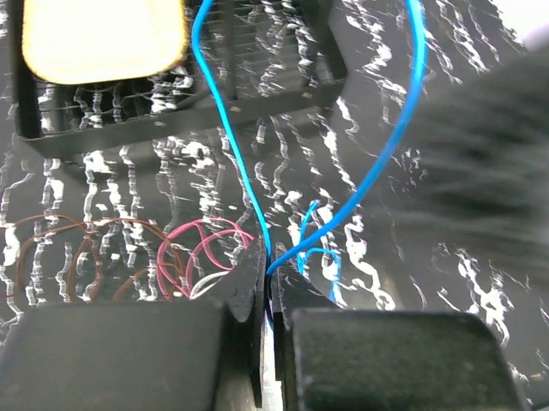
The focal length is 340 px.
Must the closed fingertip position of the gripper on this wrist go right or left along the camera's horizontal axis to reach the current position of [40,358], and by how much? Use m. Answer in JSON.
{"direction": "left", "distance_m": 0.020}

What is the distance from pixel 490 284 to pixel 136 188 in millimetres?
477

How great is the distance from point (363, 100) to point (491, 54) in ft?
0.826

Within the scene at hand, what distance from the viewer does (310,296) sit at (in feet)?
0.284

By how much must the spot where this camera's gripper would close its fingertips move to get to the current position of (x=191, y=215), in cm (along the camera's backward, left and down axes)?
(-27.9, 10.6, -1.1)

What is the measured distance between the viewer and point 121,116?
46.5 centimetres

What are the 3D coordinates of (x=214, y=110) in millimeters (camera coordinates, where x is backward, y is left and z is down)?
(-415, 77, -122)

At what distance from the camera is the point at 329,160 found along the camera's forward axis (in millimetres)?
469

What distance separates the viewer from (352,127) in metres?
0.489

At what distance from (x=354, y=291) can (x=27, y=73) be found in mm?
500

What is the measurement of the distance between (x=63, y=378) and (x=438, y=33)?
2.239 feet

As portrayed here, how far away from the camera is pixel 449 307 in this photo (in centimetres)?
41.8

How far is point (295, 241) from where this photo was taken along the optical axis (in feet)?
1.404

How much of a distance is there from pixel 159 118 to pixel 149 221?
0.420ft

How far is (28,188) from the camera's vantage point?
0.423m

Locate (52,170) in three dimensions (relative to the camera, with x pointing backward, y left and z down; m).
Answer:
(-0.432, 0.291, -0.049)

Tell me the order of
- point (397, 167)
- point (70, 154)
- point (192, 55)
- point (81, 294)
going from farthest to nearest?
point (192, 55)
point (397, 167)
point (70, 154)
point (81, 294)

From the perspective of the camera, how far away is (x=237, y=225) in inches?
16.86

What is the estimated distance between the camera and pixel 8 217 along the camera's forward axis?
0.409 meters

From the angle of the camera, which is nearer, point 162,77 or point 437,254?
point 437,254

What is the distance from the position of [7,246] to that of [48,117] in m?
0.180

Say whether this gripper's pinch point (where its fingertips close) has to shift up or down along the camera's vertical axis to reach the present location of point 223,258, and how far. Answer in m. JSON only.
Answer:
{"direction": "down", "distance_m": 0.042}

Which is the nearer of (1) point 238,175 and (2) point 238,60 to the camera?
(1) point 238,175

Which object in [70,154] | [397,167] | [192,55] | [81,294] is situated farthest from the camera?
[192,55]

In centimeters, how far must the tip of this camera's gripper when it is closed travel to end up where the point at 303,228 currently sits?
28.6

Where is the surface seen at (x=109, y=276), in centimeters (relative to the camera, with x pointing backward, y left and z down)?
(-39.7, 19.9, 8.2)

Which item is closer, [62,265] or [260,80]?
[62,265]
